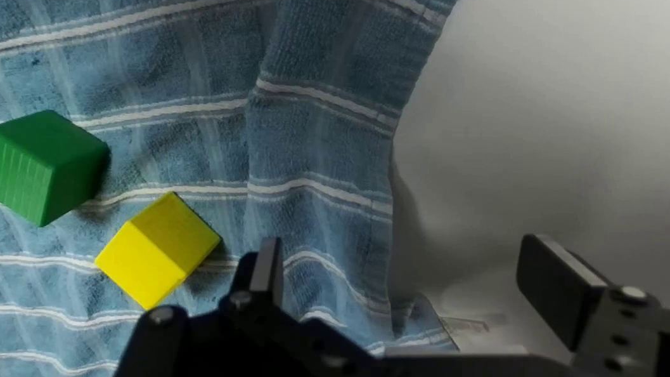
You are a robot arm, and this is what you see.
Q1. Is the spot at pixel (84, 257) nearer the camera than the spot at pixel (490, 202) is?
A1. No.

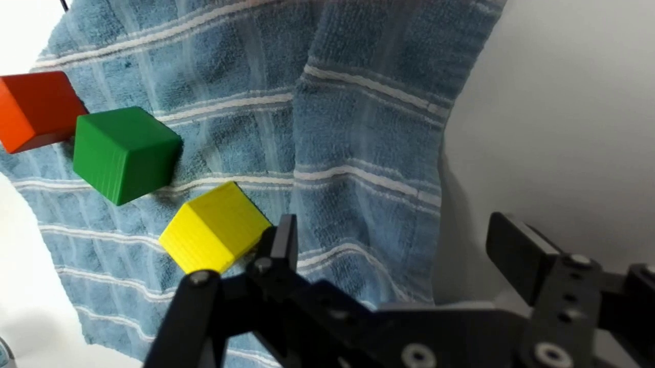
Q2. Is the spot at pixel (193, 286) nearer the camera than the spot at pixel (96, 242) is?
A2. Yes.

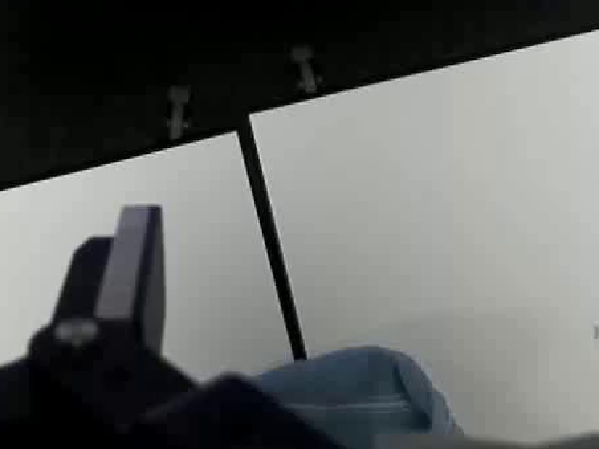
Q3. Is the spot at pixel (313, 168) nearer the camera than the spot at pixel (359, 52) is?
A3. Yes.

